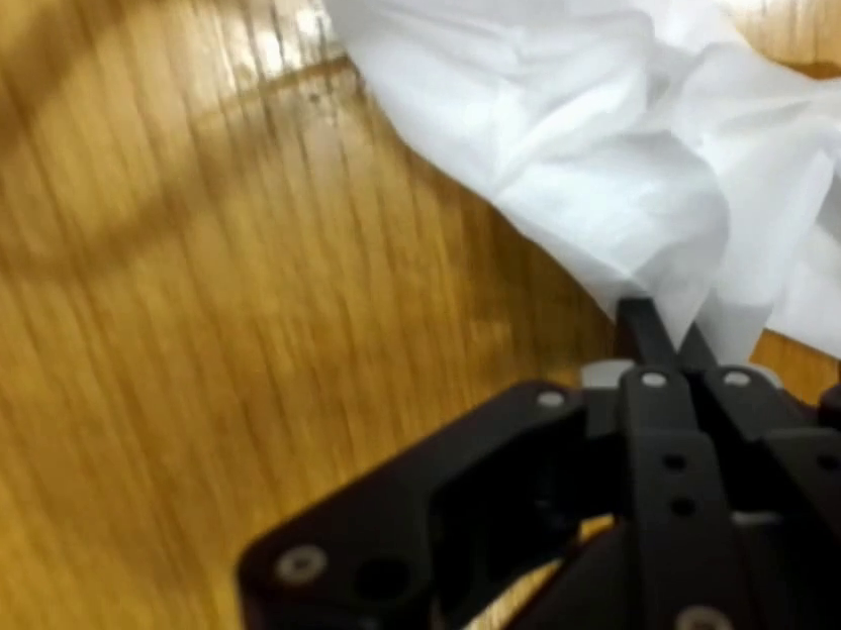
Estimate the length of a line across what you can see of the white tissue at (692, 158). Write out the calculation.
Real span ≈ 6.4 cm
Edges: (602, 307), (756, 53)
Span in the image = √((756 − 602)² + (307 − 53)²) = 297 px
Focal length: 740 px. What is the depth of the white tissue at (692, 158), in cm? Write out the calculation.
Depth = focal length × real span ÷ span in the image = 740 × 6.4 ÷ 297 = 15.9 cm
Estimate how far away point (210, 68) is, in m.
0.161
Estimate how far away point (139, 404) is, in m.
0.191
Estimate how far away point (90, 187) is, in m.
0.169
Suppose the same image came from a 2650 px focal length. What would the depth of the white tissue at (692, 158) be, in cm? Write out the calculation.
Depth = focal length × real span ÷ span in the image = 2650 × 6.4 ÷ 297 = 57.1 cm
